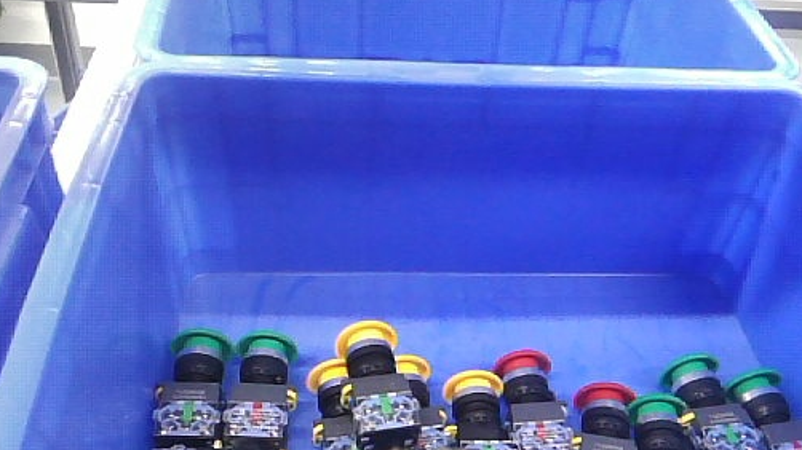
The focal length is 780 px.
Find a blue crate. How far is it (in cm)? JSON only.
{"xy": [510, 21], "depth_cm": 77.5}
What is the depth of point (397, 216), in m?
0.54
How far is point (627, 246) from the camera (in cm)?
57.7
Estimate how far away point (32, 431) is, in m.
0.29
